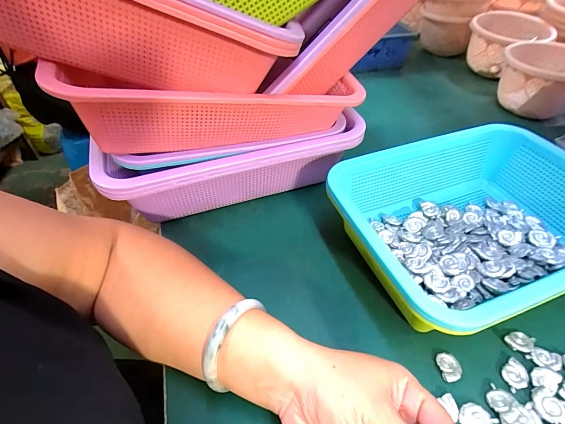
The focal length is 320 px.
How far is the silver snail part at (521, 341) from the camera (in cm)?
28.5
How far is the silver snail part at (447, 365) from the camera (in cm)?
27.0
